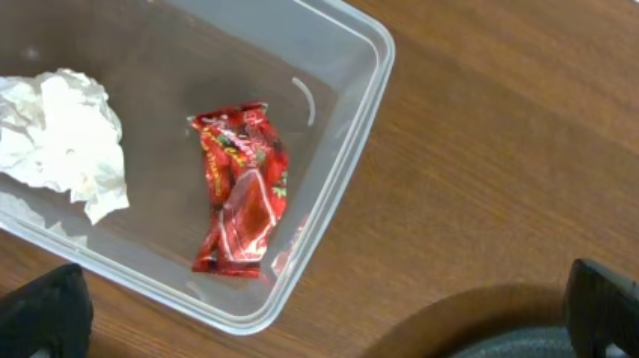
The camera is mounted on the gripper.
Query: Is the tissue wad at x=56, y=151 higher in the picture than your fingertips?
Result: yes
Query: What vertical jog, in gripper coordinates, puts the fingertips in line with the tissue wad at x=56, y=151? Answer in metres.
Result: down: 0.077
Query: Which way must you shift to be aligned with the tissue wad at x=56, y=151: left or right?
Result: left
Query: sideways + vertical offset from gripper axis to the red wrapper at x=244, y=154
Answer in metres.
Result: left: 0.057; down: 0.092
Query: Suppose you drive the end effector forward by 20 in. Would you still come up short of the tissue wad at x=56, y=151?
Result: no
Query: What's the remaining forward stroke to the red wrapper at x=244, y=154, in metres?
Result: 0.207
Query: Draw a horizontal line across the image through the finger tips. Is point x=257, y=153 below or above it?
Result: above
